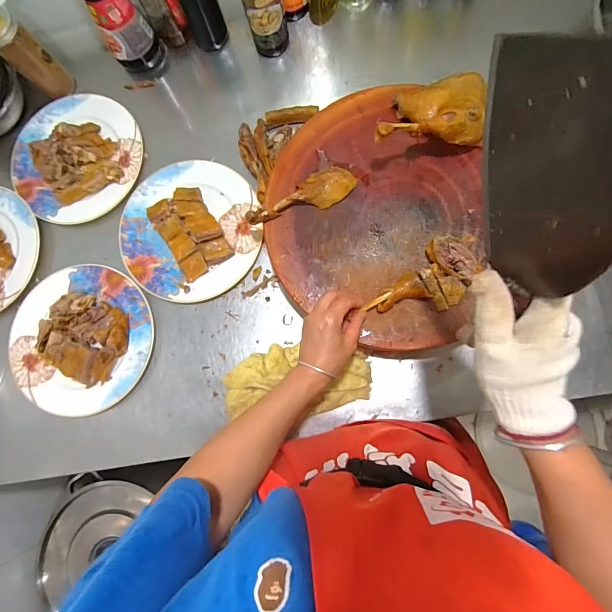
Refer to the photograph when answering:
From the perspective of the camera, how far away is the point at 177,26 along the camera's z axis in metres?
0.66

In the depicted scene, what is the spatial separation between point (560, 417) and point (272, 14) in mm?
699

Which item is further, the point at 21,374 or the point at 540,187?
the point at 21,374

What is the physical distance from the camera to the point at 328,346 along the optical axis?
1.490 feet

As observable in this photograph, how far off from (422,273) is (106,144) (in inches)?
24.05

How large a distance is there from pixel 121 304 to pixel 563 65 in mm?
648

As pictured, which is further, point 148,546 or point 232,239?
point 232,239

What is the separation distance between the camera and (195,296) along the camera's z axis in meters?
0.62

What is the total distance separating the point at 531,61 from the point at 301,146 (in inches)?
17.06

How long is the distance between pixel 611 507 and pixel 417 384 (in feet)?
1.03

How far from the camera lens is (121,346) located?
2.006 ft

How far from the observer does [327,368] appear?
45.5 cm

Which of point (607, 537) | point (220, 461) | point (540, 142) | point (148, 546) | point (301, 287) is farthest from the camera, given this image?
point (301, 287)

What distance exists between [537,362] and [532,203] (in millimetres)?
115

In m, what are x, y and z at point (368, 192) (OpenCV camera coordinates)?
(0.095, -0.172, 0.550)

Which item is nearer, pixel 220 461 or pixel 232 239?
pixel 220 461

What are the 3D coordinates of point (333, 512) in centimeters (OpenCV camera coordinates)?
(1.8, 13.3, 23.3)

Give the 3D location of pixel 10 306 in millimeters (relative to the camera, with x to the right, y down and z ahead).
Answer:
(-534, 0, 655)

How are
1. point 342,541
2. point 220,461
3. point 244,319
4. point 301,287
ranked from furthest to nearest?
point 244,319
point 301,287
point 220,461
point 342,541

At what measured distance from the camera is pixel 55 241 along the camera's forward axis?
67.6cm

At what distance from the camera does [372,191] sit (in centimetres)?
55.0

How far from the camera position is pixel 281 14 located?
609mm

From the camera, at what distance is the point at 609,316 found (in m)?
0.55
